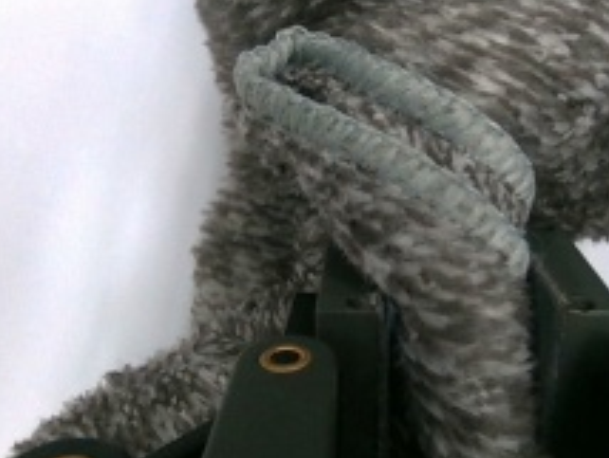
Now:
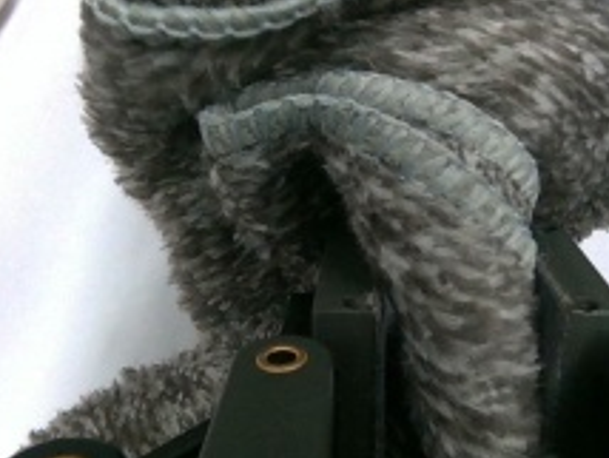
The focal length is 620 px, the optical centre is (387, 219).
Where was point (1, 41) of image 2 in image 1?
out of view
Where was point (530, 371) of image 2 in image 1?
moved
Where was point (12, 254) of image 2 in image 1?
out of view
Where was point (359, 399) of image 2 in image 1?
on the gripper
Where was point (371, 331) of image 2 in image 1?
on the gripper
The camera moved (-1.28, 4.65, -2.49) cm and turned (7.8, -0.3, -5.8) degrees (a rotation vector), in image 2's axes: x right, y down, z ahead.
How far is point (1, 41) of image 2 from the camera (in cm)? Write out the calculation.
In image 1: out of view, so can't triangulate
Estimated depth ≈ 23.1 cm
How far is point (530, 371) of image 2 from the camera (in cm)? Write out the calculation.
In image 1: it moved, so can't triangulate
Estimated depth ≈ 7.8 cm
